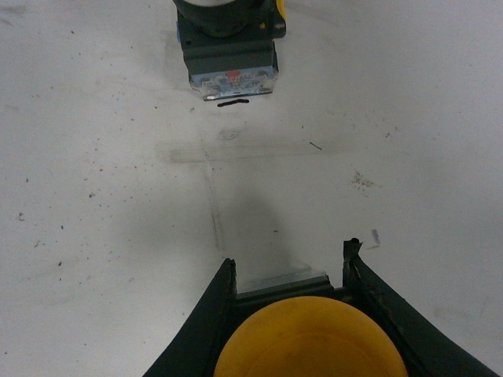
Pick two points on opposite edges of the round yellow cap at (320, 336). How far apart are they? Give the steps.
Real size ≈ 3.2 cm
Edges: (231, 336), (388, 336)
Size in pixels = 388 - 231 = 157 px
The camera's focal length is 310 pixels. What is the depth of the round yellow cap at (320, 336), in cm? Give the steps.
Depth = focal length × real size / size in pixels = 310 × 3.2 / 157 = 6.3 cm
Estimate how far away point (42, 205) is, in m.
0.144
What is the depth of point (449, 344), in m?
0.064
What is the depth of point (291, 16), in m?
0.149
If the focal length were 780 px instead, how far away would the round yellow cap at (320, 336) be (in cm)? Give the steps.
Depth = focal length × real size / size in pixels = 780 × 3.2 / 157 = 15.9 cm
